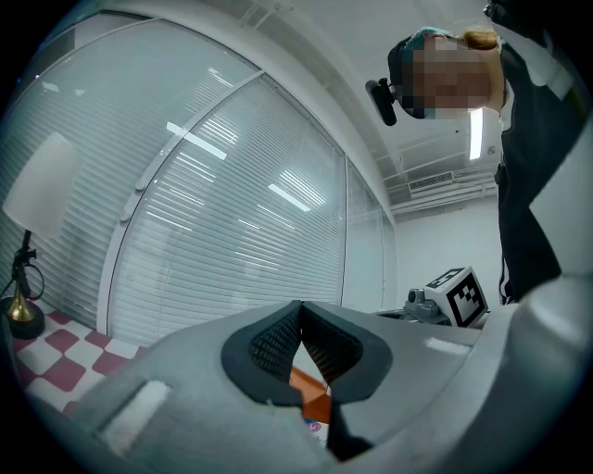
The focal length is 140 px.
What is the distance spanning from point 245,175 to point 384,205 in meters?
2.55

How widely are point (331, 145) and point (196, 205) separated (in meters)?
1.25

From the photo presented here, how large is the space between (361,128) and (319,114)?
1.42m

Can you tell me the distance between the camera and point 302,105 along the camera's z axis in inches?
36.13

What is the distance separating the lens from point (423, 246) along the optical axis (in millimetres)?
2228

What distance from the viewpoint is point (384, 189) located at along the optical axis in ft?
8.40

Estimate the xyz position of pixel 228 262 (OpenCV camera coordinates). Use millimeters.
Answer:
(-238, 96, 448)

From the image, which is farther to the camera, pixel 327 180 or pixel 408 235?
pixel 408 235

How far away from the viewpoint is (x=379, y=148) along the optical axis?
218.3cm

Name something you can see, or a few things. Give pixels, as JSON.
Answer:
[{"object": "orange box", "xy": [313, 388]}]

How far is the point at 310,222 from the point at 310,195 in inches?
6.69

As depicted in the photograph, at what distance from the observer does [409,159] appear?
2165 millimetres

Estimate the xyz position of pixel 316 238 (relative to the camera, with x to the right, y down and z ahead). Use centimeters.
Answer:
(10.8, 2.0, 79.1)

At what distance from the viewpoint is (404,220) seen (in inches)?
106.00

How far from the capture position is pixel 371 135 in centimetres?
201.2

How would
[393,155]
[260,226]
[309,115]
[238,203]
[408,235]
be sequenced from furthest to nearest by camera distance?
[408,235]
[393,155]
[309,115]
[260,226]
[238,203]

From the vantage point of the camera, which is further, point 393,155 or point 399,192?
point 399,192

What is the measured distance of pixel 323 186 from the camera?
3.075 ft
